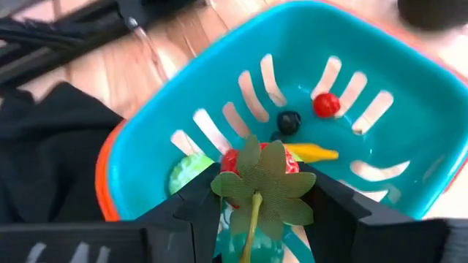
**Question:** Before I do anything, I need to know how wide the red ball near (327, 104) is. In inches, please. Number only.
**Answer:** 1

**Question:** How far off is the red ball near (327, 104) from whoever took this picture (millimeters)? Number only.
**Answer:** 232

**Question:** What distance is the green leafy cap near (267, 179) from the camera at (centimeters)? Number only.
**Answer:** 8

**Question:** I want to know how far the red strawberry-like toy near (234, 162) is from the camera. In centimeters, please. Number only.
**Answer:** 9

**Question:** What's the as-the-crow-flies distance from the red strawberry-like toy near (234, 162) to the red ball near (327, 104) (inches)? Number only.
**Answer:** 7

